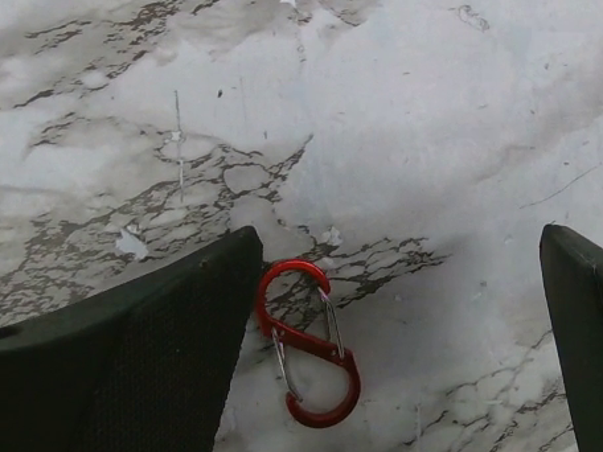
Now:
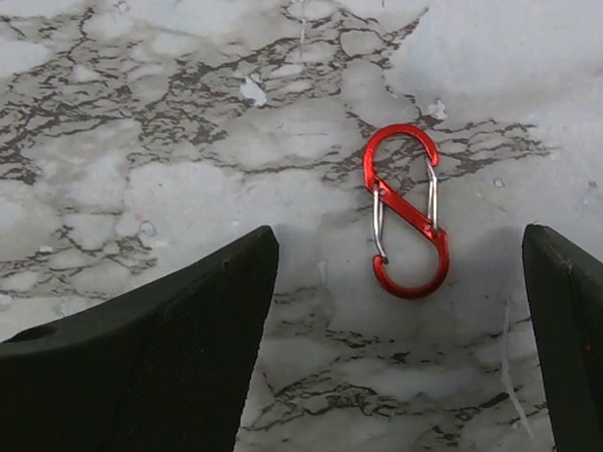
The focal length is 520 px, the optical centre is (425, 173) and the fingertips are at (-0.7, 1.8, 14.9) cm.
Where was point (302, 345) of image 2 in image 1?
out of view
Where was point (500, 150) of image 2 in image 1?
[396, 266]
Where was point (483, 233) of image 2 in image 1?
[388, 348]
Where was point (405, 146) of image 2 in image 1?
[303, 277]
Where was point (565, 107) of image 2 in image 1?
[452, 216]
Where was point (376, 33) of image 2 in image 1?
[261, 166]
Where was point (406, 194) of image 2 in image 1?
[309, 325]
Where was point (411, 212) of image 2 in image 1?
[315, 342]
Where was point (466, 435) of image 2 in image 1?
out of view
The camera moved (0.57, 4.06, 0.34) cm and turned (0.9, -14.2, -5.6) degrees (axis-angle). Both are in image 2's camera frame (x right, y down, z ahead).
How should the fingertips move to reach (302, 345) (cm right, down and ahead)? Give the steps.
In image 1: out of view, so can't triangulate
Depth ≈ 15.2 cm
Right of the camera = (x − centre x) × depth / focal length = (302 − 425) × 15.2 / 520 = -3.6 cm
Down from the camera = (y − centre y) × depth / focal length = (345 − 173) × 15.2 / 520 = 5.0 cm
From the fingertips = (right, down, depth) − fingertips = (-3.6, 5.0, 15.2) − (-0.7, 1.8, 14.9) = (-2.9, 3.2, 0.3) cm
Would closing now pinch that exact spot? no
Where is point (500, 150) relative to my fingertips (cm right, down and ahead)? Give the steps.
In image 1: (396, 266)
Lens distortion: small
Without the rotation = (396, 266) rotated by (-0.9, 14.2, 5.6) degrees = (516, 279)
Shift in y = 279 − 150 = 129 px
Pixels from centre = 279 − 173 = 106 px
Depth = (focal length × move down − pixels from centre × move ahead) / shift = (520 × 4.06 − 106 × 0.34) / 129 = (2111.2 − 36.04) / 129 = 2075.16 / 129 = 16.1 cm
Right of the camera = (x − centre x) × depth / focal length = (500 − 425) × 16.1 / 520 = 2.3 cm
Down from the camera = (y − centre y) × depth / focal length = (150 − 173) × 16.1 / 520 = -0.7 cm
From the fingertips = (right, down, depth) − fingertips = (2.3, -0.7, 16.1) − (-0.7, 1.8, 14.9) = (3.0, -2.5, 1.2) cm
Would closing now pinch that exact spot? no
